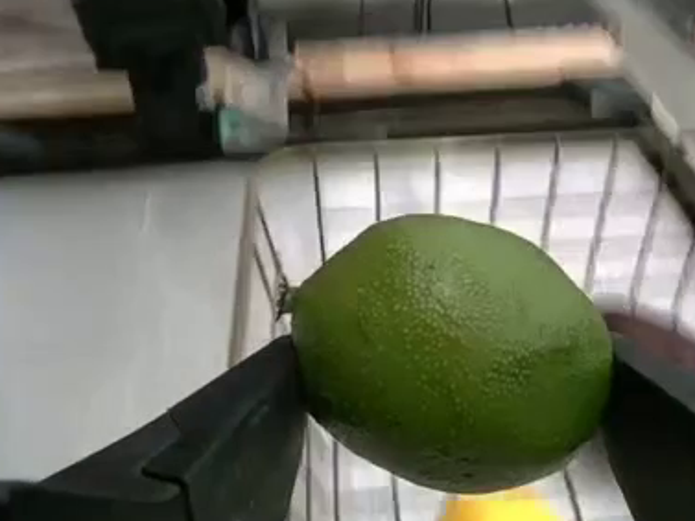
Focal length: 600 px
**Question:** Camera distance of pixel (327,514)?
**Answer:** approx. 29.5 centimetres

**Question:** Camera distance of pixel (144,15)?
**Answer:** approx. 39.1 centimetres

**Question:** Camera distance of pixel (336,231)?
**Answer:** approx. 44.5 centimetres

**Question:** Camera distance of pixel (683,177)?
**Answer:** approx. 45.0 centimetres

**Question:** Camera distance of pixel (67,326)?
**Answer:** approx. 39.1 centimetres

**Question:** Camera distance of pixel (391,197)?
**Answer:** approx. 46.9 centimetres

